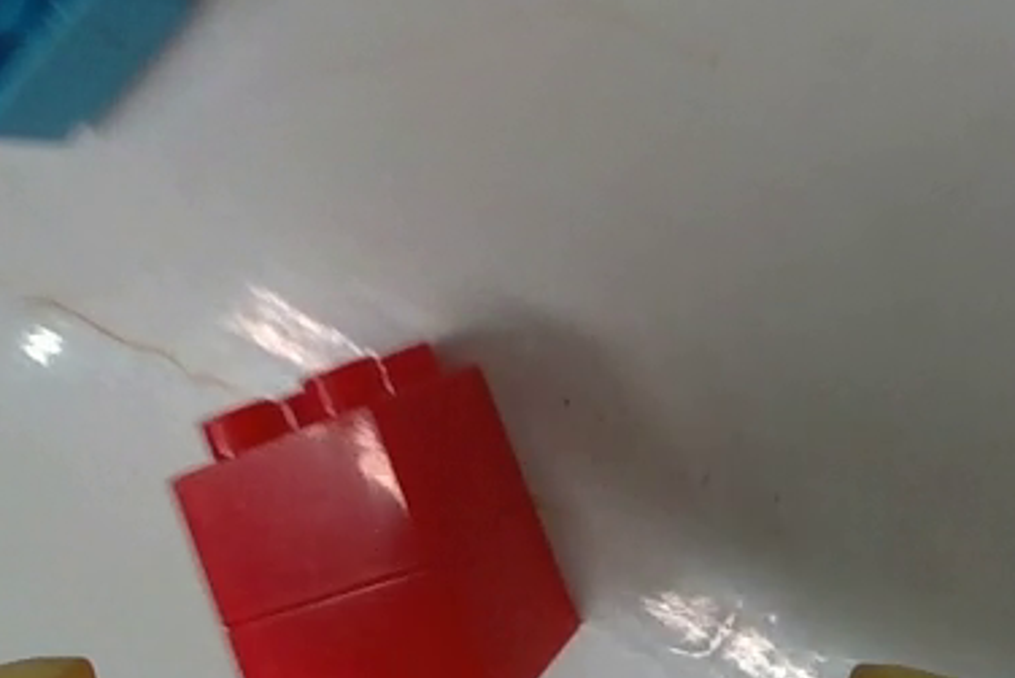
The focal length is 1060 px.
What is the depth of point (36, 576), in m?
0.18
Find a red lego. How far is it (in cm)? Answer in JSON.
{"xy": [373, 552], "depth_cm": 11.8}
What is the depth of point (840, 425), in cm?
12.7
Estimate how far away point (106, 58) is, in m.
0.15
